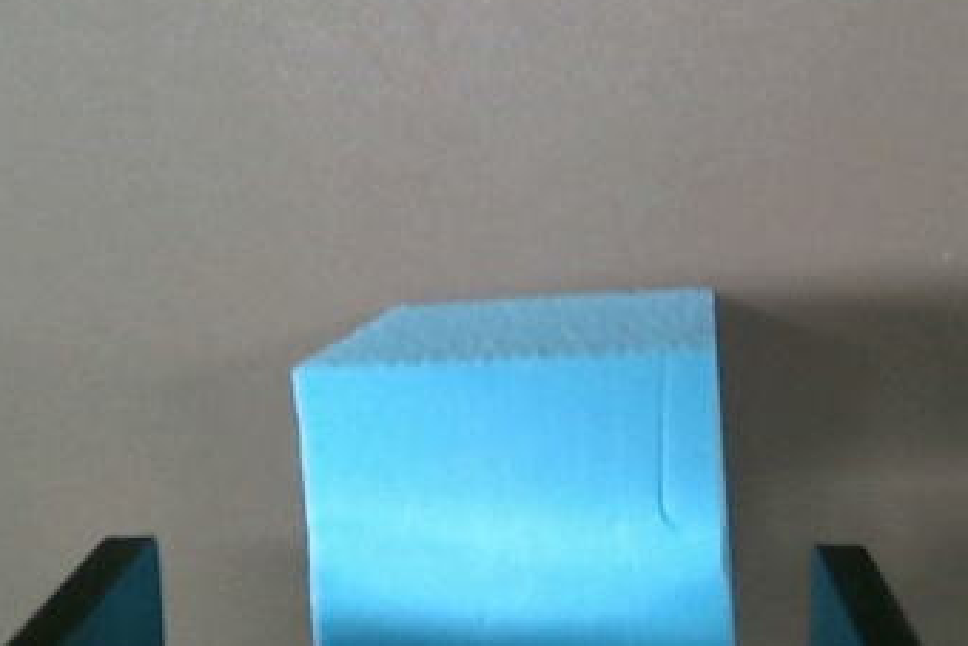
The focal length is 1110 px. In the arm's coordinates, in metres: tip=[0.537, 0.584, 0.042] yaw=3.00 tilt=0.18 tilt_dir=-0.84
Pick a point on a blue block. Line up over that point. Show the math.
Blue block: at (513, 473)
Going straight down, the gripper lands at: (495, 567)
Gap right in the image ~ 0.007 m
Gap up in the image ~ 0.020 m
Image right, in the arm's axes = (cos(yaw), sin(yaw)) = (cos(3.00), sin(3.00)) = (-0.990, 0.141)
Image up, in the arm's axes = (-sin(yaw), cos(yaw)) = (-0.141, -0.990)
Move = gap right * image right + gap up * image up = 0.007 * (-0.990, 0.141) + 0.020 * (-0.141, -0.990) = (-0.010, -0.019) m
New position = tip + move = (0.537, 0.584) + (-0.010, -0.019) = (0.527, 0.565) m
Distance to move = sqrt((-0.010)**2 + (-0.019)**2) = 0.021 m
Lined up to begin with (within 0.02 m)? 0.021 >= 0.02, so no
